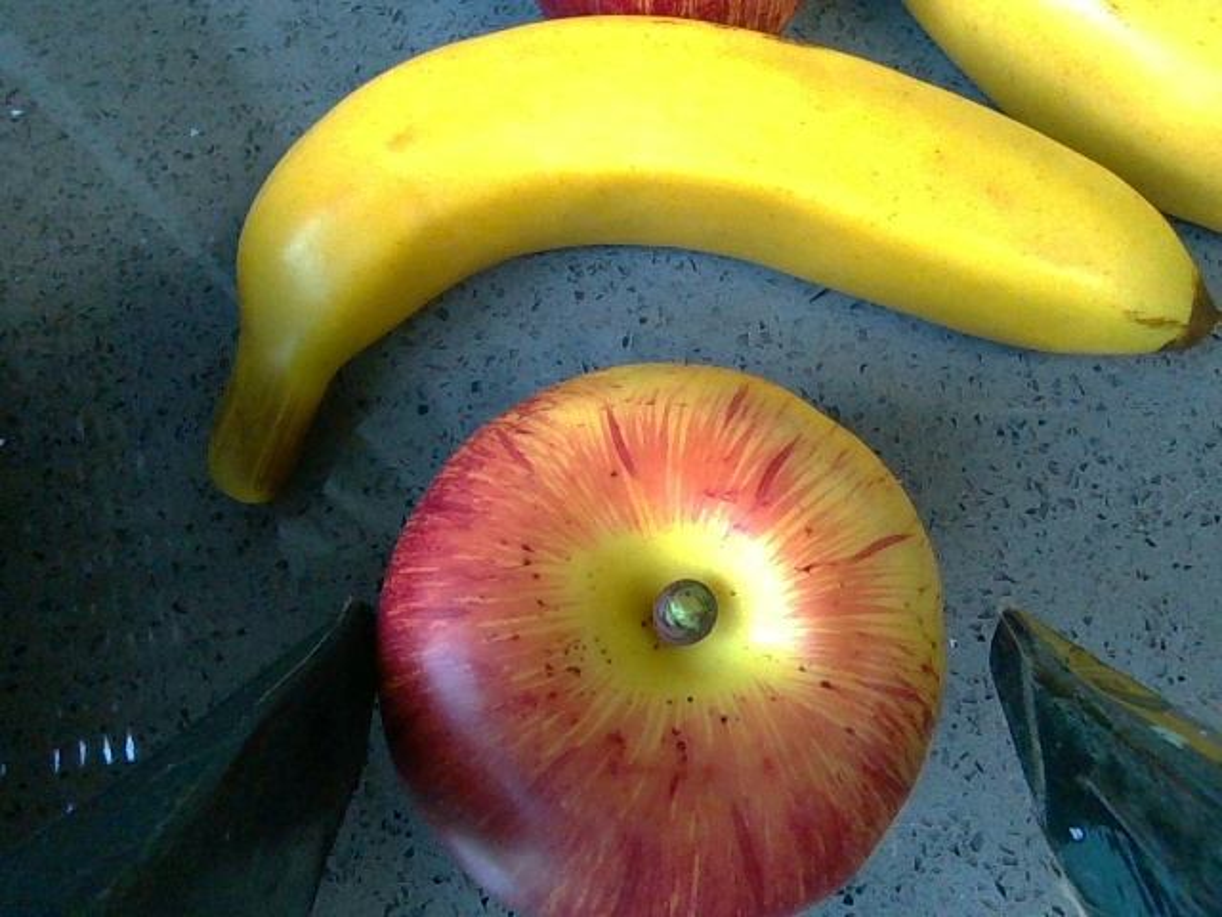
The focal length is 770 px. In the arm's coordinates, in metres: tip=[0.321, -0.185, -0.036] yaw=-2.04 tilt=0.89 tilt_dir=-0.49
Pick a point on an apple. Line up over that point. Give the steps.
Apple: pixel (659, 621)
Going straight down, the gripper lands at: (675, 630)
Offset right in the image ≈ -0.004 m
Offset up in the image ≈ -0.002 m
Image right, in the arm's axes = (cos(yaw), sin(yaw)) = (cos(-2.04), sin(-2.04)) = (-0.452, -0.892)
Image up, in the arm's axes = (-sin(yaw), cos(yaw)) = (0.892, -0.452)
Move = offset right × image right + offset up × image up = -0.004 × (-0.452, -0.892) + (-0.002) × (0.892, -0.452) = (0.000, 0.004) m
Target = tip + move = (0.321, -0.185) + (0.000, 0.004) = (0.321, -0.181) m
Distance to move = √(0.000² + 0.004²) = 0.004 m
Lined up before the move (within 0.02 m)? 0.004 < 0.02, so yes
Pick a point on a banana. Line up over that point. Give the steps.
Banana: pixel (804, 161)
Going straight down, the gripper lands at: (675, 630)
Offset right in the image ≈ 0.024 m
Offset up in the image ≈ 0.082 m
Image right, in the arm's axes = (cos(yaw), sin(yaw)) = (cos(-2.04), sin(-2.04)) = (-0.452, -0.892)
Image up, in the arm's axes = (-sin(yaw), cos(yaw)) = (0.892, -0.452)
Move = offset right × image right + offset up × image up = 0.024 × (-0.452, -0.892) + 0.082 × (0.892, -0.452) = (0.062, -0.058) m
Target = tip + move = (0.321, -0.185) + (0.062, -0.058) = (0.383, -0.243) m
Distance to move = √(0.062² + (-0.058)²) = 0.085 m
Lined up before the move (within 0.02 m)? 0.085 ≥ 0.02, so no
